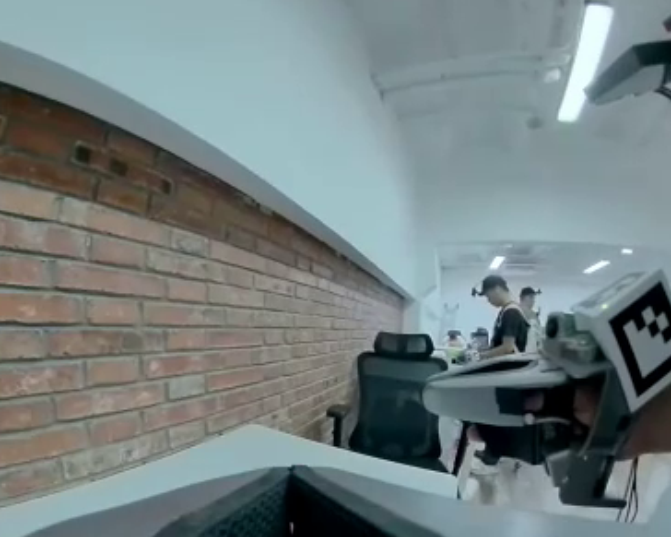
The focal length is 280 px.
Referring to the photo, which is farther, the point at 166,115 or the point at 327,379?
the point at 327,379

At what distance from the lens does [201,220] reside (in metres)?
0.64

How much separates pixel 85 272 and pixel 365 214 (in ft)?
3.96

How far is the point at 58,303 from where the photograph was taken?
324mm

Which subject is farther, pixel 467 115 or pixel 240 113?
pixel 467 115

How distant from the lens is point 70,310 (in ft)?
1.12

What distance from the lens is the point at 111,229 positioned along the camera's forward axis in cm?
43.0

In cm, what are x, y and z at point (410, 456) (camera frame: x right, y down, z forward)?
(40.8, 91.0, 117.6)

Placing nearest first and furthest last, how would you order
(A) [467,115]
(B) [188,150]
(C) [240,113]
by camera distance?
1. (B) [188,150]
2. (C) [240,113]
3. (A) [467,115]

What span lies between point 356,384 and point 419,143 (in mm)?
2677

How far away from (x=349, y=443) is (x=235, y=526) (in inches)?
58.52

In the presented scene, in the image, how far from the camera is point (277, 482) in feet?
0.25

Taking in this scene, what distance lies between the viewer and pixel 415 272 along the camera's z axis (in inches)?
121.11

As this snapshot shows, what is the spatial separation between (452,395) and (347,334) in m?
1.35

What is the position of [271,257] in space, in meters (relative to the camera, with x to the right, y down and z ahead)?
(-0.205, -0.040, 0.902)

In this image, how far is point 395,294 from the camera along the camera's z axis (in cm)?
265.7

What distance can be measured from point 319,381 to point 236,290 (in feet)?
2.16

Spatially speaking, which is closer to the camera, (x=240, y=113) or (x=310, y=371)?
(x=240, y=113)

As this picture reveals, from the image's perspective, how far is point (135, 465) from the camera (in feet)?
1.25

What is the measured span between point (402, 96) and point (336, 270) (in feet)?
5.08

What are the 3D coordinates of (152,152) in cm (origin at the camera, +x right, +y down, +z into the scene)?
(-37.5, -26.9, 52.1)

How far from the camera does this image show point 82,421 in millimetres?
314

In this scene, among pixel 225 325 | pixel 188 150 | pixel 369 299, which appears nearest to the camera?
pixel 188 150
